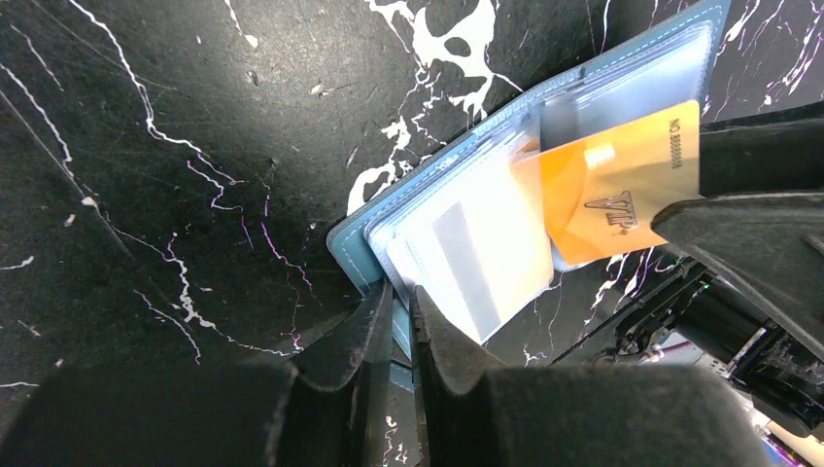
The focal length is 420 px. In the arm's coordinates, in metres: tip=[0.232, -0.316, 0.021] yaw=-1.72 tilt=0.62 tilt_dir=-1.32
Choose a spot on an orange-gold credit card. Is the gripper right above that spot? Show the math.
Orange-gold credit card: pixel (622, 172)
Where the gripper would land: (397, 287)
Offset right in the image ≈ 0.075 m
Offset up in the image ≈ 0.035 m
Image right, in the arm's axes = (cos(yaw), sin(yaw)) = (cos(-1.72), sin(-1.72)) = (-0.149, -0.989)
Image up, in the arm's axes = (-sin(yaw), cos(yaw)) = (0.989, -0.149)
Move = offset right × image right + offset up × image up = 0.075 × (-0.149, -0.989) + 0.035 × (0.989, -0.149) = (0.023, -0.079) m
New position = tip + move = (0.232, -0.316) + (0.023, -0.079) = (0.255, -0.395) m
Distance to move = √(0.023² + (-0.079)²) = 0.082 m
Lined up (within 0.02 m)? 0.082 ≥ 0.02, so no
